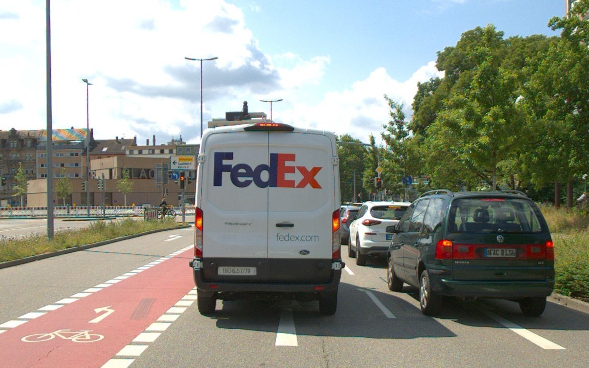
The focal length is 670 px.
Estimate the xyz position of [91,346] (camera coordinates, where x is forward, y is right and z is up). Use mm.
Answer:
(7244, -2202, -1683)

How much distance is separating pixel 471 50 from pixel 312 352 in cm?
1284

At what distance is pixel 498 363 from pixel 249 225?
3.46 metres

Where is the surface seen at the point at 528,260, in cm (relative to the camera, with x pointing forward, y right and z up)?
(911, 316, -98)

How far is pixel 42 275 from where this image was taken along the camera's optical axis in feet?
47.1

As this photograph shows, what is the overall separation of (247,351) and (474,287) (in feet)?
10.2

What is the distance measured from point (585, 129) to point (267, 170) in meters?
24.4

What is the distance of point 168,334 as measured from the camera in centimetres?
807

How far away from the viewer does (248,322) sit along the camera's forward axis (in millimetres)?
8910

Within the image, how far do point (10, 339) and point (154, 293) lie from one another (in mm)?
4270

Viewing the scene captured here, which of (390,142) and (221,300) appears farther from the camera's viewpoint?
(390,142)

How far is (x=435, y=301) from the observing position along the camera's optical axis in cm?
940

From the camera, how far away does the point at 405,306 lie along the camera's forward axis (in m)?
10.6

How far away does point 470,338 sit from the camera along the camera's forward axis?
8083mm

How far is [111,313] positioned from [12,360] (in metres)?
3.02

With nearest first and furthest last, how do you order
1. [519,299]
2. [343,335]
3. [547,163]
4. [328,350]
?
1. [328,350]
2. [343,335]
3. [519,299]
4. [547,163]

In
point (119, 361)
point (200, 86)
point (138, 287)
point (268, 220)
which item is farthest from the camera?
point (200, 86)

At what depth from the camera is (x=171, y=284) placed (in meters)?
13.0

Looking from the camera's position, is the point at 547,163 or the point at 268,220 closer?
the point at 268,220

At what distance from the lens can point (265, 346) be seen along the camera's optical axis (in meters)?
7.41

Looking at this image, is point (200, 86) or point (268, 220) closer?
point (268, 220)

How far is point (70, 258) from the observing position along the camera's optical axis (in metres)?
18.7

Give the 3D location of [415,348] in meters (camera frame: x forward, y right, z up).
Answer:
(7.42, 1.34, -1.74)
